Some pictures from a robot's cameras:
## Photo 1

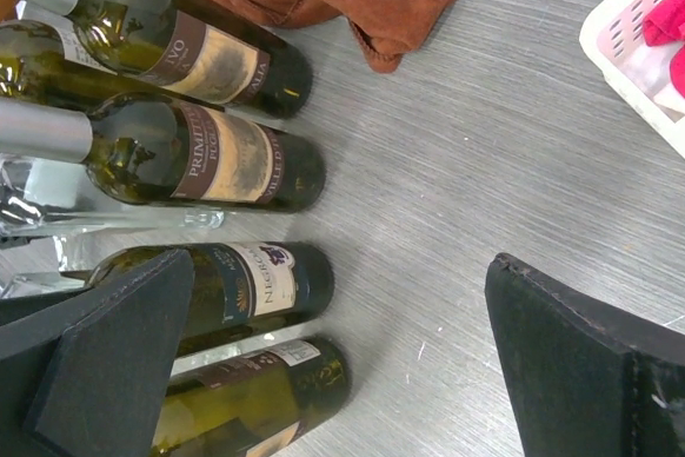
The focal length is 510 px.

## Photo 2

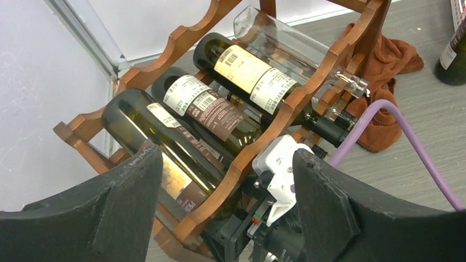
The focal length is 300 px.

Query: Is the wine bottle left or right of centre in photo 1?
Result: left
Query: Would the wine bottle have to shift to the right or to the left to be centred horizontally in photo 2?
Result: right
